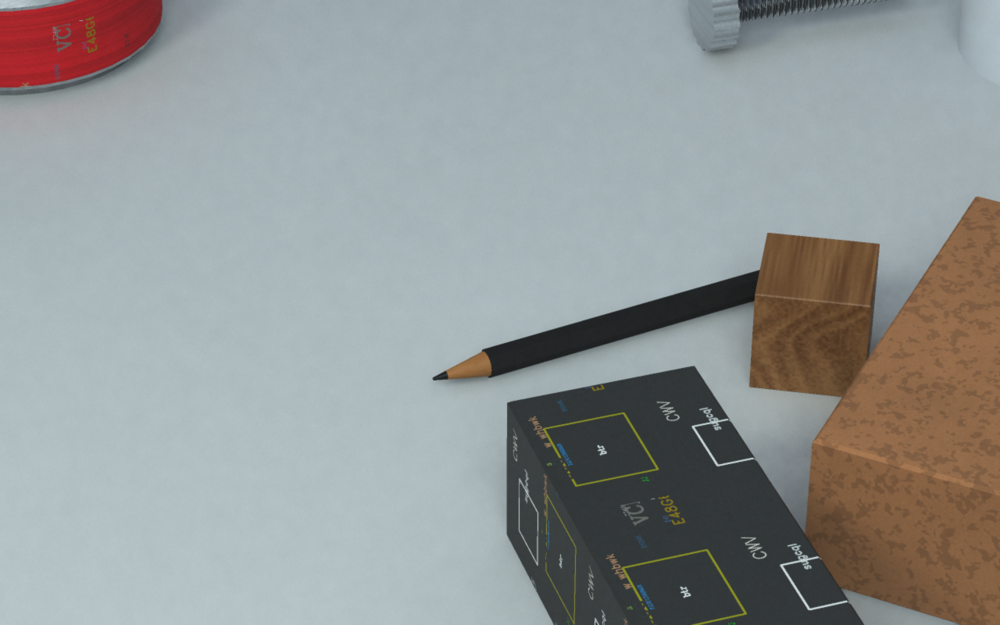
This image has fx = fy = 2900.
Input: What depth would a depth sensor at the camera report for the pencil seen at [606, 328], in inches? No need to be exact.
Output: 29in
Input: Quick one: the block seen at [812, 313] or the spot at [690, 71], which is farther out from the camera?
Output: The spot at [690, 71]
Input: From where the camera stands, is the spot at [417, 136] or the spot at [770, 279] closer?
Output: The spot at [770, 279]
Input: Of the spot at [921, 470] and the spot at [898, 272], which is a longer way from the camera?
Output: The spot at [898, 272]
